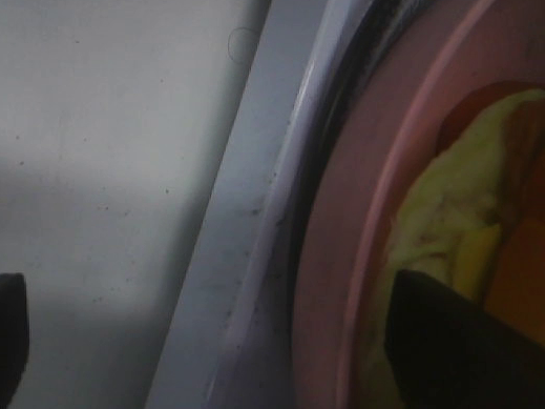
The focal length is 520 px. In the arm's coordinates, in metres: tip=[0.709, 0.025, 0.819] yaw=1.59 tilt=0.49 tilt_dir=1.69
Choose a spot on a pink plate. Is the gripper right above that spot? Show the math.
Pink plate: at (480, 37)
Where the gripper would land: (109, 210)
Gap right in the picture ≈ 0.102 m
Gap up in the picture ≈ 0.057 m
Picture right, in the arm's axes = (cos(yaw), sin(yaw)) = (cos(1.59), sin(1.59)) = (-0.019, 1.000)
Picture up, in the arm's axes = (-sin(yaw), cos(yaw)) = (-1.000, -0.019)
Move = gap right × picture right + gap up × picture up = 0.102 × (-0.019, 1.000) + 0.057 × (-1.000, -0.019) = (-0.059, 0.101) m
Target = tip + move = (0.709, 0.025) + (-0.059, 0.101) = (0.650, 0.126) m
Distance to move = √((-0.059)² + 0.101²) = 0.117 m
Lined up (within 0.02 m)? 0.117 ≥ 0.02, so no
